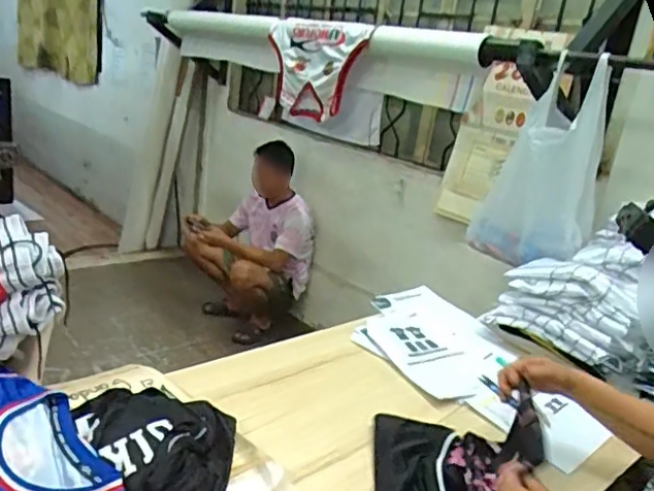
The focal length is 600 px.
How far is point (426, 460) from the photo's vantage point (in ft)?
3.060

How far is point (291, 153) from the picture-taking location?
8.648 feet

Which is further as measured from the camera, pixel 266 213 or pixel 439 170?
pixel 266 213

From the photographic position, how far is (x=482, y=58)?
145.5cm

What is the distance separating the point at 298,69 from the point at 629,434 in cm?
158.5

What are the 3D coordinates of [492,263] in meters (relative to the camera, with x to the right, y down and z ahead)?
(0.575, 0.063, 2.069)

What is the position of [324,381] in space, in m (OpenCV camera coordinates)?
(-0.005, 0.258, 1.132)

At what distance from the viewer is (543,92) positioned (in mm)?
1448

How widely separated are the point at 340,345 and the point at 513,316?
405 mm

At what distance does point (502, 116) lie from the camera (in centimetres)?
194.4

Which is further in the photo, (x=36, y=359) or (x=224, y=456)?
(x=36, y=359)

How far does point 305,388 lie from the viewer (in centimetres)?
109.9

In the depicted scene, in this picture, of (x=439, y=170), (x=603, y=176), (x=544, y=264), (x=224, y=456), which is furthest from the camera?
(x=439, y=170)

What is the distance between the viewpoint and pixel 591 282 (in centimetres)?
125.2

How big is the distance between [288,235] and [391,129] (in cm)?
61.4

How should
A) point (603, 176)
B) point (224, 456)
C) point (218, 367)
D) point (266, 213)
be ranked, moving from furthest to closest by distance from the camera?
point (266, 213)
point (603, 176)
point (218, 367)
point (224, 456)

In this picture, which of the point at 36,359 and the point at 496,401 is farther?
the point at 496,401

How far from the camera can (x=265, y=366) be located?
113.5cm

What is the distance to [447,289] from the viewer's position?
2.209 m

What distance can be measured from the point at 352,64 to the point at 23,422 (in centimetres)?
147.5

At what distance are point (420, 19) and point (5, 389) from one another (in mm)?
1931

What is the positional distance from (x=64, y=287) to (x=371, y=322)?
64.1 centimetres

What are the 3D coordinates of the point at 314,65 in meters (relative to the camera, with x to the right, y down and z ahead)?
(-0.045, -0.622, 2.059)
